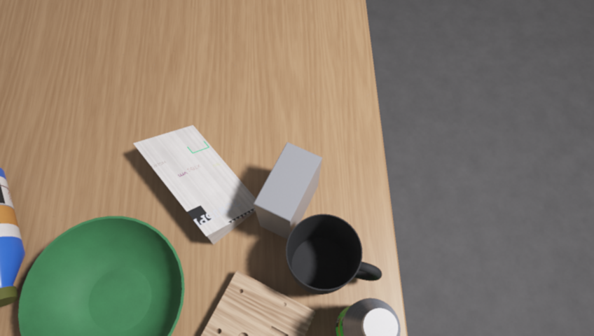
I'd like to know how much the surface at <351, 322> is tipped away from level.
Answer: Approx. 63 degrees.
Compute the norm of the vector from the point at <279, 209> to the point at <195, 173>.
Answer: Approx. 15.2 centimeters.
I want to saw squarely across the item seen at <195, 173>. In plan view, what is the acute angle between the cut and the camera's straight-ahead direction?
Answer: Approx. 50 degrees.
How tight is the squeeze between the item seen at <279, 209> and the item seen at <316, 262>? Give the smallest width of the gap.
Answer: Approx. 0.7 centimeters.
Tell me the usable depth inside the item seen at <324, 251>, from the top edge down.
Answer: Approx. 9.4 centimeters.
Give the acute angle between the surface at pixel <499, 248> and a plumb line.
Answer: Approx. 90 degrees.
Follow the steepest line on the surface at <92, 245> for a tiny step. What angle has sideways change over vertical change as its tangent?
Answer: Approx. 39 degrees.
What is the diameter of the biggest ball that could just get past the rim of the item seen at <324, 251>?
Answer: Approx. 7.8 centimeters.
